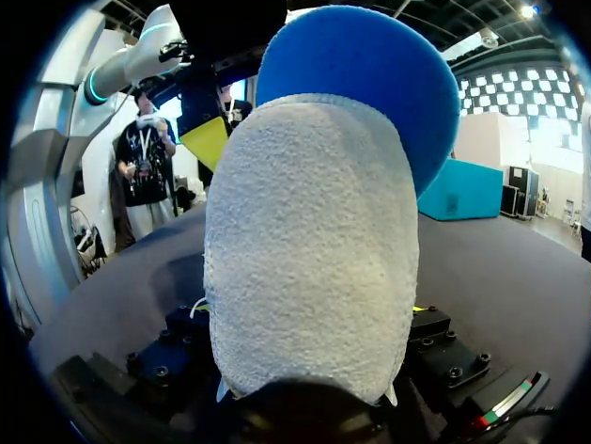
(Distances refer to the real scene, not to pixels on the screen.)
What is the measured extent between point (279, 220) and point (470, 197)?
50.9 cm

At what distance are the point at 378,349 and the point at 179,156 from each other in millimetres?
4427

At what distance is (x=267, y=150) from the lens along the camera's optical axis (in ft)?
0.18

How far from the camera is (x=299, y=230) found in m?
0.05

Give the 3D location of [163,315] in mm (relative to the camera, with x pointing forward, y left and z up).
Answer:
(133, 120, -82)

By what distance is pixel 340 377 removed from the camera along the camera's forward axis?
1.49 inches

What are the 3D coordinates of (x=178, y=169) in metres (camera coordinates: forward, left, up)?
(3.438, 2.414, 1.065)

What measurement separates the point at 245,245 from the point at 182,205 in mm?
3796

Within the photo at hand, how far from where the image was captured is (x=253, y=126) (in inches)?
2.30

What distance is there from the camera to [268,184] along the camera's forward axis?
5.4 cm

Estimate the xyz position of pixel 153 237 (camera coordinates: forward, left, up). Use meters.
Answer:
(0.329, 0.292, -0.030)

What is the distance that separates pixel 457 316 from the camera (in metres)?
0.11

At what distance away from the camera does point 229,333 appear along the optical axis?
0.156ft

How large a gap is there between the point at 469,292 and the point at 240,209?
8.54 inches

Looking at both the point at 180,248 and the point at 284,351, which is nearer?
the point at 284,351

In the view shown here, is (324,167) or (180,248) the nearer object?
(324,167)

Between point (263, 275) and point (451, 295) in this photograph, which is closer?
point (263, 275)

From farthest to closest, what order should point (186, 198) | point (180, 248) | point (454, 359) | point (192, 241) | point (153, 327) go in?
1. point (186, 198)
2. point (192, 241)
3. point (180, 248)
4. point (153, 327)
5. point (454, 359)

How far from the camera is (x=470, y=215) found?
34.7cm

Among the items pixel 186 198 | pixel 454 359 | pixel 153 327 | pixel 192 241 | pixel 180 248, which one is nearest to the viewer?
pixel 454 359

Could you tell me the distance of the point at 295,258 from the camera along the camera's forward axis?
0.05 m

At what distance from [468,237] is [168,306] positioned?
446 millimetres

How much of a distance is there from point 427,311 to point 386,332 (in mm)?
48
